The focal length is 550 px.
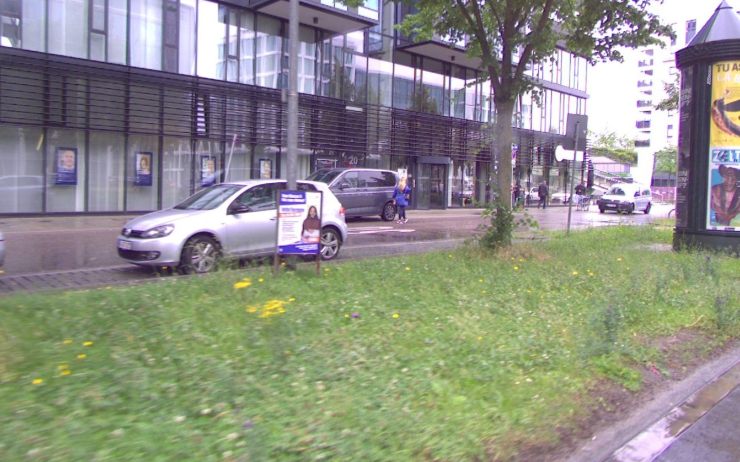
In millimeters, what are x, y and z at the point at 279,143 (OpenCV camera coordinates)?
(-3733, -3456, 22138)

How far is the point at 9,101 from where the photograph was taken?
51.2ft

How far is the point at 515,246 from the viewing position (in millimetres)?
10825

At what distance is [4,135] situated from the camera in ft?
51.5

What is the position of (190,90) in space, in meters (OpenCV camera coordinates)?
(-6.78, -5.12, 19.86)

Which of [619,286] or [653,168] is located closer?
[619,286]

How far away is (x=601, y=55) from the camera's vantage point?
1183 cm

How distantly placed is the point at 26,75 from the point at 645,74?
280 feet

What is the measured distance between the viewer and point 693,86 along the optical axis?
12397mm

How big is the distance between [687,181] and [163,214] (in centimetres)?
1102

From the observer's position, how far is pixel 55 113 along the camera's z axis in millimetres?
16564

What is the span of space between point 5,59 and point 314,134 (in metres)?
12.2

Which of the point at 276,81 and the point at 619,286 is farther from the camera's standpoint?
the point at 276,81

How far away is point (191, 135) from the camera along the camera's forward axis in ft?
65.3

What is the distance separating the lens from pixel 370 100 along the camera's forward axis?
28514 mm

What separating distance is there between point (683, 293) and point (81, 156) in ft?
56.5

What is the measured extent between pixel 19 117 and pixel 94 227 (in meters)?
4.41

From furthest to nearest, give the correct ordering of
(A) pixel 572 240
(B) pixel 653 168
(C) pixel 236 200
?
(B) pixel 653 168 > (A) pixel 572 240 > (C) pixel 236 200

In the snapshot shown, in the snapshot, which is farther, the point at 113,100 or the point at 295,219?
the point at 113,100

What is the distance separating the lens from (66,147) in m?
16.9

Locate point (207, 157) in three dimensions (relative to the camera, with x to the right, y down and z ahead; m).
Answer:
(-6.32, -2.74, 20.58)

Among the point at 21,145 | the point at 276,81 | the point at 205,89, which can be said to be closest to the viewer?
the point at 21,145

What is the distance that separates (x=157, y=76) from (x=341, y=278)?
46.5 feet
